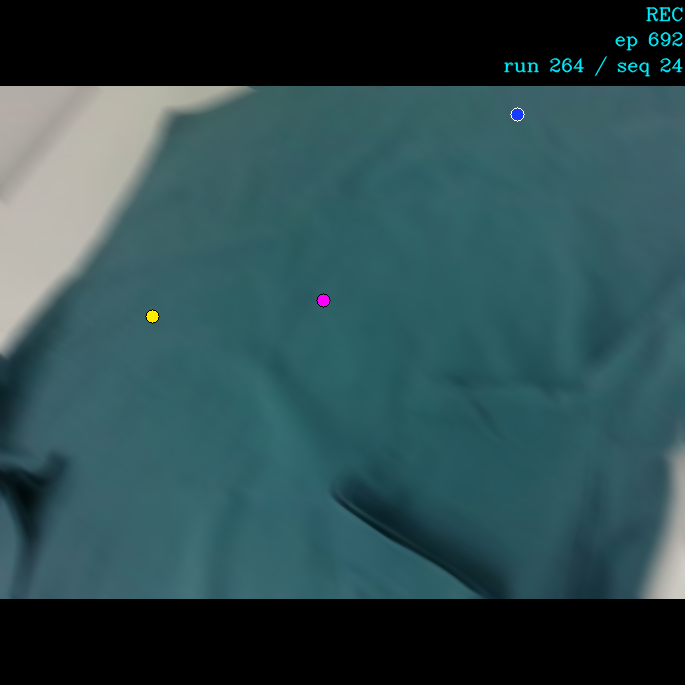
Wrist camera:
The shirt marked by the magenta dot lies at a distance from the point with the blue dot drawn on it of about 7in.
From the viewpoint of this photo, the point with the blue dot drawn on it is 16in away.
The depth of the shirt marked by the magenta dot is 15in.
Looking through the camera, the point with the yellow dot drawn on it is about 18in away.
